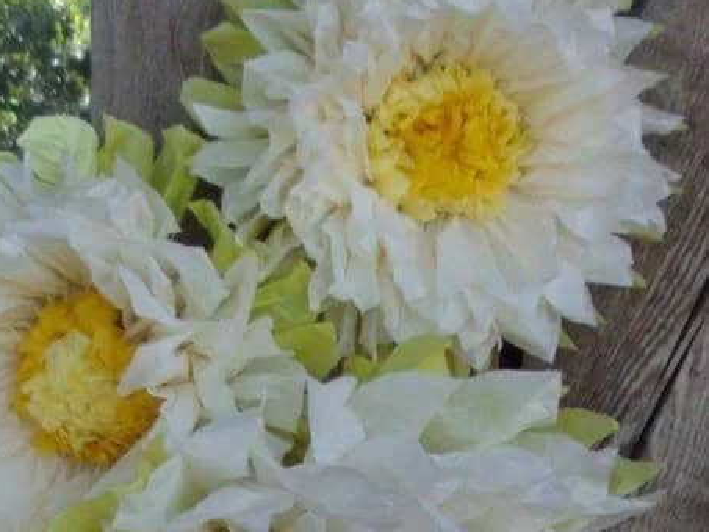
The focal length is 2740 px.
Q1. What's the span of the yellow flower center at (80, 382) along its longest direction? A rough figure will do.
A1. roughly 9 centimetres

